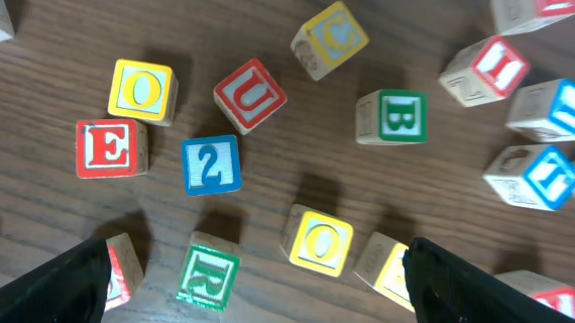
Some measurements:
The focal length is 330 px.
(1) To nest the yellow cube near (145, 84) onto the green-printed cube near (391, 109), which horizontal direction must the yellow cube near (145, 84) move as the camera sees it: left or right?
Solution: right
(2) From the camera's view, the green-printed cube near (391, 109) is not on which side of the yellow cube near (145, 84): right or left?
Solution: left
